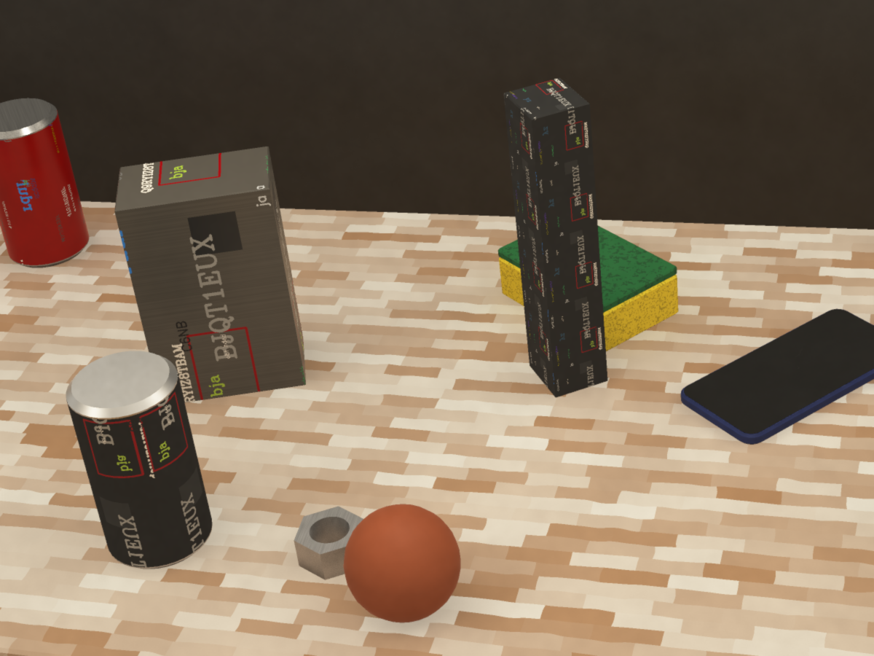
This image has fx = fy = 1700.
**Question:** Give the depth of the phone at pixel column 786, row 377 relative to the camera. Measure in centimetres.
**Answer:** 111.7 centimetres

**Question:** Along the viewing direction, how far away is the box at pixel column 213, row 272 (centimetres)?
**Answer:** 112.8 centimetres

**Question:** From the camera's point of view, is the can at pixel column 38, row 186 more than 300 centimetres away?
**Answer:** no

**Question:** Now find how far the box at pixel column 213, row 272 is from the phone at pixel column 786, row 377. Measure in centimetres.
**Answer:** 38.5 centimetres

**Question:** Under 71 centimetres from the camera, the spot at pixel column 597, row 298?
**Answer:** no

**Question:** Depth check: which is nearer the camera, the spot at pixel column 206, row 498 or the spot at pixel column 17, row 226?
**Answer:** the spot at pixel column 206, row 498

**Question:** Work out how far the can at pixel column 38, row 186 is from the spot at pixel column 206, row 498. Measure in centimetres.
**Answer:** 38.5 centimetres

